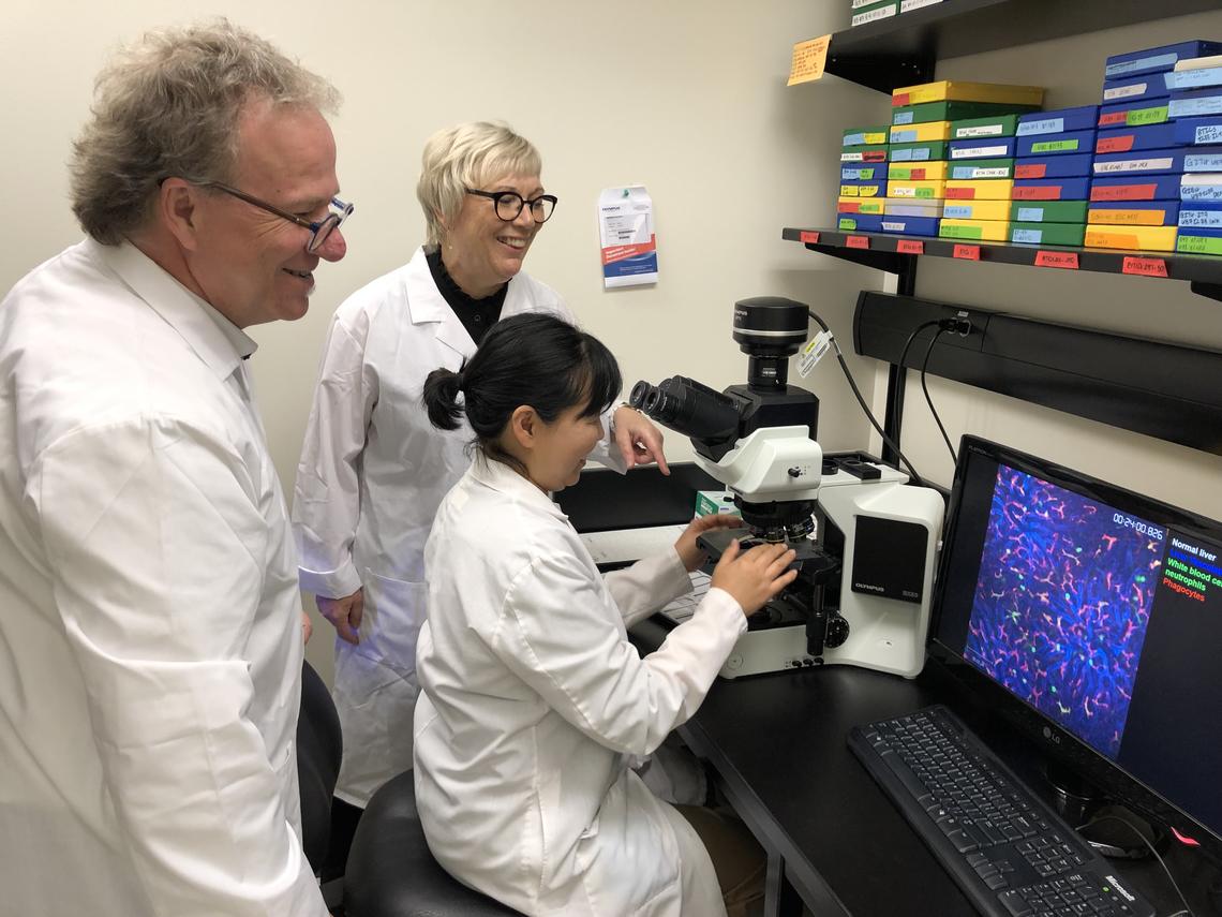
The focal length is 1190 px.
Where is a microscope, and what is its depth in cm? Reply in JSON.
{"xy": [809, 509], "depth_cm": 168.9}
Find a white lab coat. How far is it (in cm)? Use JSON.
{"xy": [385, 498], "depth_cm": 200.9}
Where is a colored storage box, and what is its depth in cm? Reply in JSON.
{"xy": [952, 112], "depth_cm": 190.7}
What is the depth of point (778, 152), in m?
2.373
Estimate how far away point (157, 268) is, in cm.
126.0
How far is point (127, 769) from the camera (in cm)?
112.2
